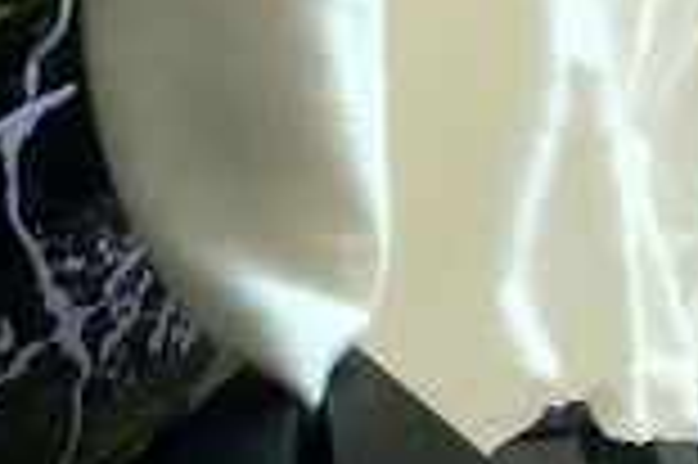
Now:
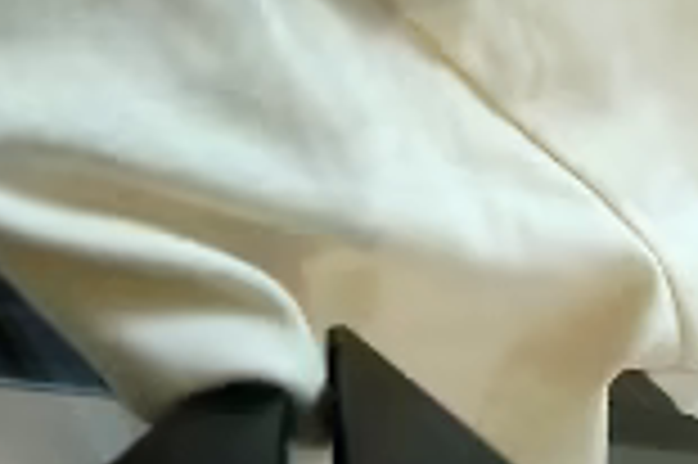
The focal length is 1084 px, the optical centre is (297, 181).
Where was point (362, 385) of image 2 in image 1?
on the gripper
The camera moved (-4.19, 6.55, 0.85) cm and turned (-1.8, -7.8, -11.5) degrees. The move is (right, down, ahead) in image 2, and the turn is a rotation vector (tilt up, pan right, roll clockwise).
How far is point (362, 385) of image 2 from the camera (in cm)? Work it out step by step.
Same point in image 1: it moves with the camera, so can't triangulate
Depth by eye ≈ 13.8 cm
